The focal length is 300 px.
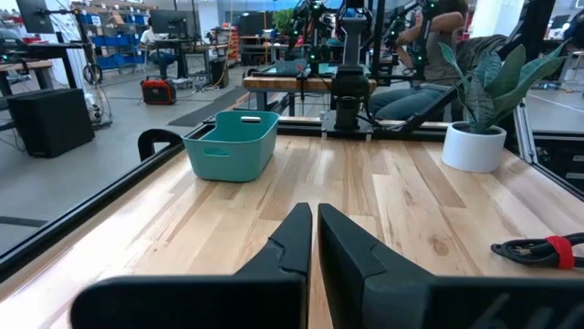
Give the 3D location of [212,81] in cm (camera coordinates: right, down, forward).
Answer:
(-148.0, -153.4, 533.4)

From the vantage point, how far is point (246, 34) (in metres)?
4.875

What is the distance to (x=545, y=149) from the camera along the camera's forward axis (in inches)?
25.91

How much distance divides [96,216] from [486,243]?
52.5cm

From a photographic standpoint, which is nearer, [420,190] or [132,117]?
[420,190]

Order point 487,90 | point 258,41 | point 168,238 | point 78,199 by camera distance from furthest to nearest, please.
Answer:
point 258,41 → point 78,199 → point 487,90 → point 168,238

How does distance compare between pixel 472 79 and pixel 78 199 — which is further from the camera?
pixel 78 199

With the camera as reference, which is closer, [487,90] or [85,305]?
[85,305]

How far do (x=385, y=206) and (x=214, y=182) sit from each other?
0.941 ft

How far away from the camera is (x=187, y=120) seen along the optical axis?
12.208 ft

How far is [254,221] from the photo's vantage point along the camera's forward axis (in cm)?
40.8

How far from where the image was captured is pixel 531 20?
57.3 centimetres

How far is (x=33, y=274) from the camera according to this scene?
1.039 feet

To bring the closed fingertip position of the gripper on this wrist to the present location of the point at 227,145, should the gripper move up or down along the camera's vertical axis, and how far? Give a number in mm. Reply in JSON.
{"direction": "up", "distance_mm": 53}

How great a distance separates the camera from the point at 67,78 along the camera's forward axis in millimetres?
3482

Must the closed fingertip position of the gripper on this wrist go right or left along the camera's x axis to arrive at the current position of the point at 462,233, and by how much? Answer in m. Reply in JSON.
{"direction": "right", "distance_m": 0.207}

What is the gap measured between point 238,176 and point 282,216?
13.0 cm

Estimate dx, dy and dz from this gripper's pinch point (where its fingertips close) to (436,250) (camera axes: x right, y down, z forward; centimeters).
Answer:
(15.9, 8.1, 24.0)

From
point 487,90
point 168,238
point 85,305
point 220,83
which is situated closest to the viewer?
point 85,305

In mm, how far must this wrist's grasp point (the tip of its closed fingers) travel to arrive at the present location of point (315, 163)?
484

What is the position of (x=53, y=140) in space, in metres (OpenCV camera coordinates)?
(-2.220, -0.244, 2.695)

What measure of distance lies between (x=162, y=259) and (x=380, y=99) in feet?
4.964

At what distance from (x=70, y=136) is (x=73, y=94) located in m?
0.421

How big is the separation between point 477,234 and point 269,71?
67.93 inches

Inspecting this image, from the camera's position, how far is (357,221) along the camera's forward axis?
0.406 m

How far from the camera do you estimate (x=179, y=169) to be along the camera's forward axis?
0.565 m

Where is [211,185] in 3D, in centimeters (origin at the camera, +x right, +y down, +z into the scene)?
(-14.1, 3.3, 50.2)
